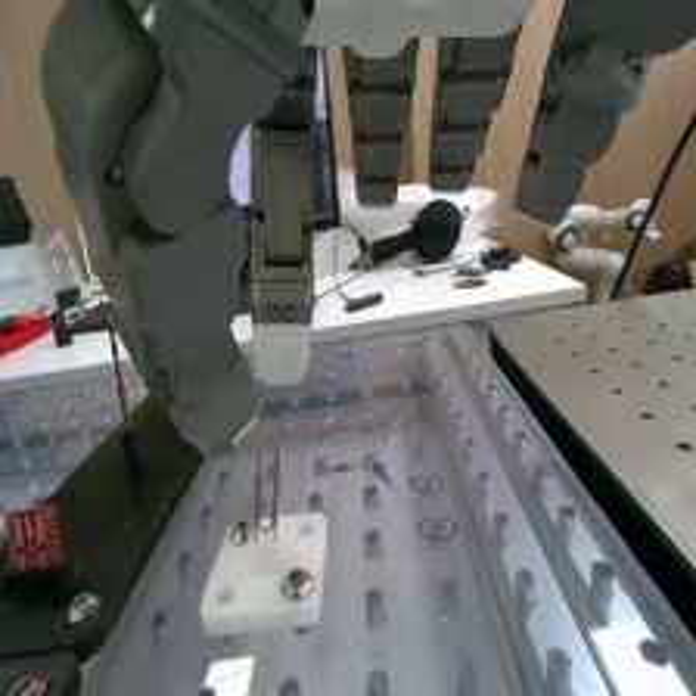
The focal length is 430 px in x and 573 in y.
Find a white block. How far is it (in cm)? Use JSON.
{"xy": [250, 601], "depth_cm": 13.8}
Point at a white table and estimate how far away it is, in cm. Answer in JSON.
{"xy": [408, 299], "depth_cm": 70.8}
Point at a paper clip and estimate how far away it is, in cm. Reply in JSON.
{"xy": [268, 495], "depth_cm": 19.6}
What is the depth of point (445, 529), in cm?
16.3
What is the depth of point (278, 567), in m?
0.15
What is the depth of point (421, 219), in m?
0.92
